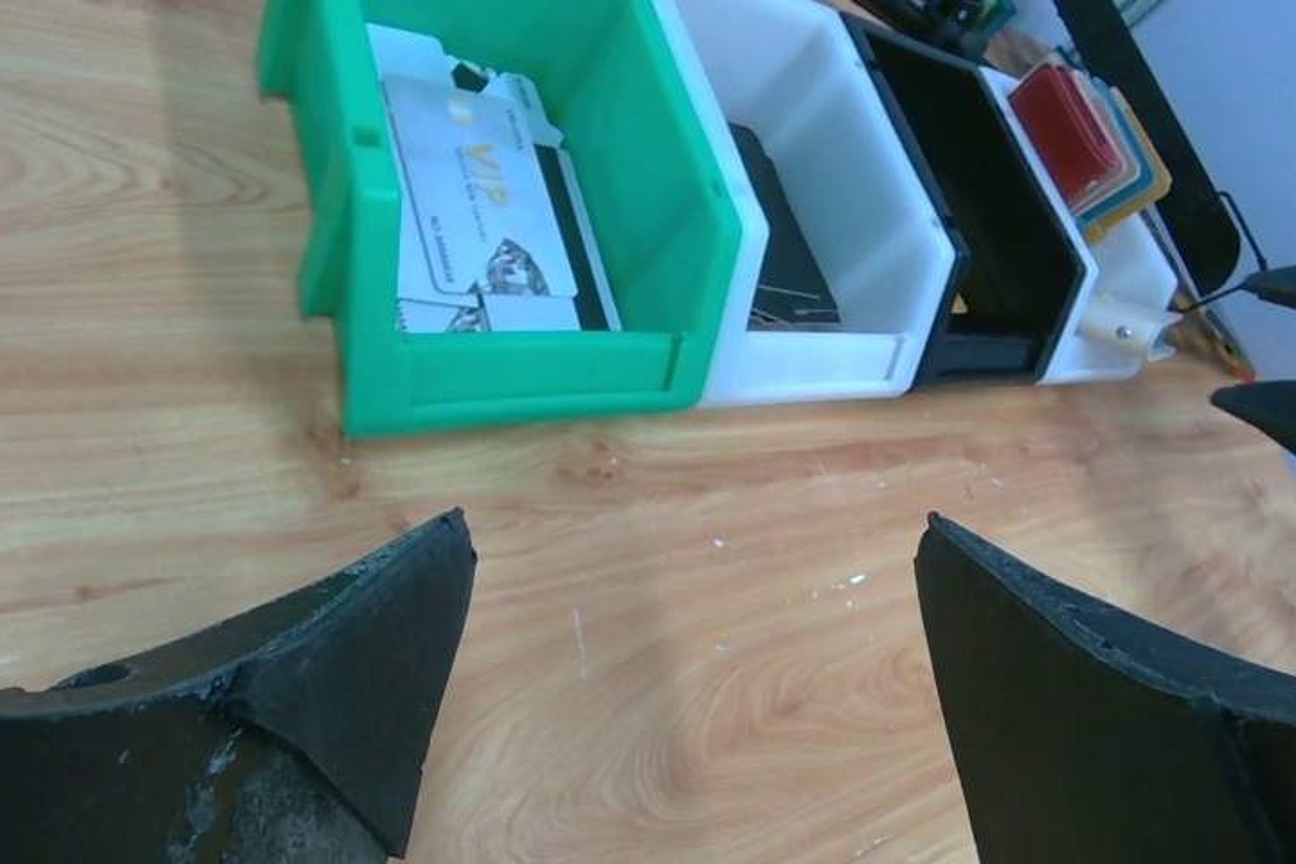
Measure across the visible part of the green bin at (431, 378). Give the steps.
Real span ≈ 12.7 cm
Opposite edges: (313, 218), (726, 184)
Span in the image = √((726 - 313)² + (218 - 184)²) = 414 px
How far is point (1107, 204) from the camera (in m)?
0.463
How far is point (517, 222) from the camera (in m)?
0.279
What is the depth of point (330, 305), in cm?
24.1
